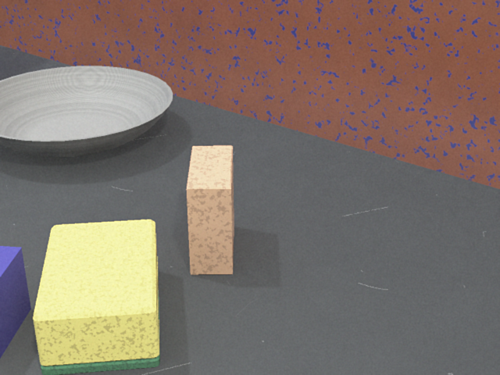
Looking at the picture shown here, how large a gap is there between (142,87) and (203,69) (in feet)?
0.684

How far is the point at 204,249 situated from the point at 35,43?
739 mm

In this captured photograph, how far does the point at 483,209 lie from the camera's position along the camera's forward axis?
24.82 inches

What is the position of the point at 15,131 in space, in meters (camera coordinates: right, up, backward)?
(-0.217, 0.052, -0.755)

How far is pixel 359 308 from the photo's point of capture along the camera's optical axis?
518 mm

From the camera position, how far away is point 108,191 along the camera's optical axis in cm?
66.1

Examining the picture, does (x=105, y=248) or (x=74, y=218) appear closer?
(x=105, y=248)

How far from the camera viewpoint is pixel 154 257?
1.636 feet

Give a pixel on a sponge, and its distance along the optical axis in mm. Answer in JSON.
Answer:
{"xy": [99, 298], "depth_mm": 458}

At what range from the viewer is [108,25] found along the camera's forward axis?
1.071 metres

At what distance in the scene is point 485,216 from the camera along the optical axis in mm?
621

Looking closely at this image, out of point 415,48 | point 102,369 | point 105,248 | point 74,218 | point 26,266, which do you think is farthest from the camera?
point 415,48

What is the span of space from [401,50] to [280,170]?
0.217 meters

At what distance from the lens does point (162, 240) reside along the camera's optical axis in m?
0.593

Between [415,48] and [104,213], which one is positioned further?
[415,48]

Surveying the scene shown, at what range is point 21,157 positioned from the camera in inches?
28.32

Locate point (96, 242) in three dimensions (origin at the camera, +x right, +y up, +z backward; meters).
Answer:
(-0.096, -0.034, -0.512)

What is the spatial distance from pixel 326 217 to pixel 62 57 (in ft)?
2.150
